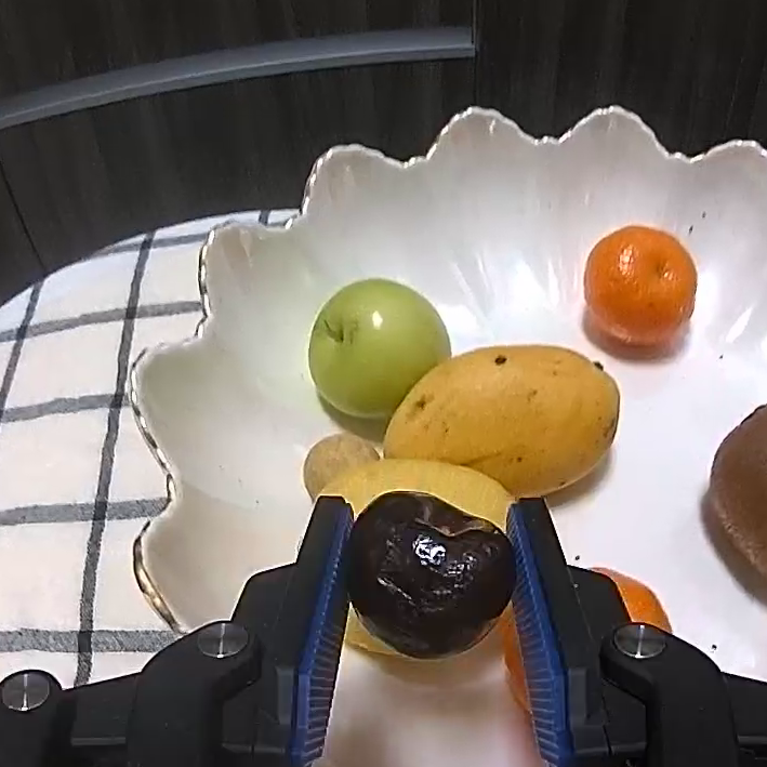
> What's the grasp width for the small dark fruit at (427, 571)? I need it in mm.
Around 29 millimetres, I'd say.
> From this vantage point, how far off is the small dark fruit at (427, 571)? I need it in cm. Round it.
Roughly 10 centimetres from the viewpoint.
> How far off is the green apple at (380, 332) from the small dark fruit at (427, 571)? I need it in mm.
Approximately 120 millimetres.
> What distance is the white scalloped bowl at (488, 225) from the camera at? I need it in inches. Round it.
11 inches or so.
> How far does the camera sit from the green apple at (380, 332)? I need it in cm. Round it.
About 22 centimetres.
